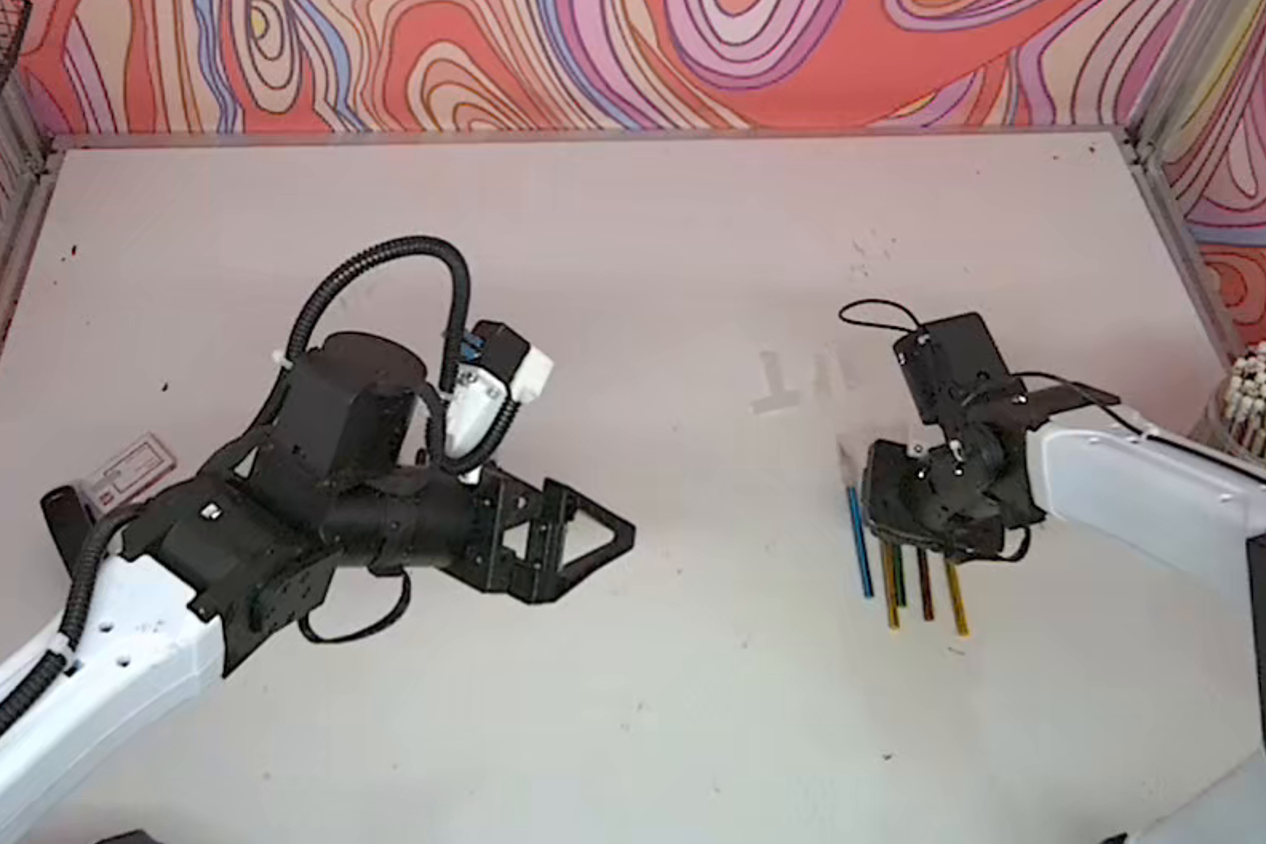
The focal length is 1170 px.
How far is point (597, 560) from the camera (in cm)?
67.0
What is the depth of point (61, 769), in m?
0.47
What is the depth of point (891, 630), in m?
0.90
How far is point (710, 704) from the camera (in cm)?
86.8
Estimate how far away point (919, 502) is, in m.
0.82
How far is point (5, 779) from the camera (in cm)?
45.0
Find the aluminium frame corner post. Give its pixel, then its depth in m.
(29, 128), 1.223 m
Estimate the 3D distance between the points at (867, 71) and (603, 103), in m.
0.27
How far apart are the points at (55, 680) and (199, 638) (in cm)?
5.9
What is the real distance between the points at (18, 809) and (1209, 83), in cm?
119.8
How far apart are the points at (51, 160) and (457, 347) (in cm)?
75.2
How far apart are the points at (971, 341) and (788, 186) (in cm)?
44.8
